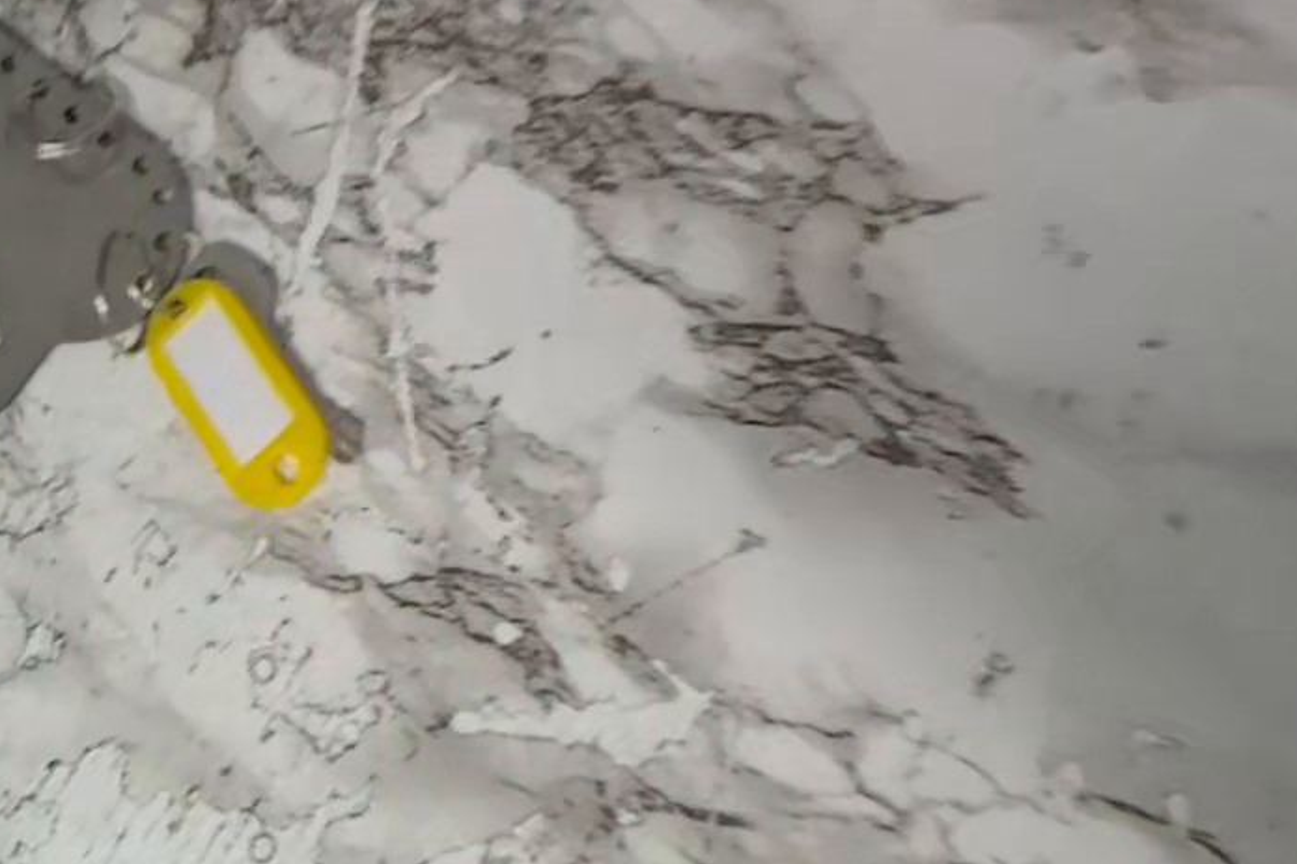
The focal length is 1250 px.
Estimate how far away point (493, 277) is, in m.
0.25
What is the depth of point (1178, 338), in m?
0.23
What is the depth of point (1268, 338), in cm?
23.1
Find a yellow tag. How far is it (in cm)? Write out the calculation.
Position in the image: (234, 392)
Edges: (173, 290), (305, 497)
Size in the image = sqrt((305 - 173)**2 + (497 - 290)**2) = 246 px
Physical size ~ 4.9 cm
Distance = focal length * physical size / size in the image = 1250 * 4.9 / 246 = 24.9 cm
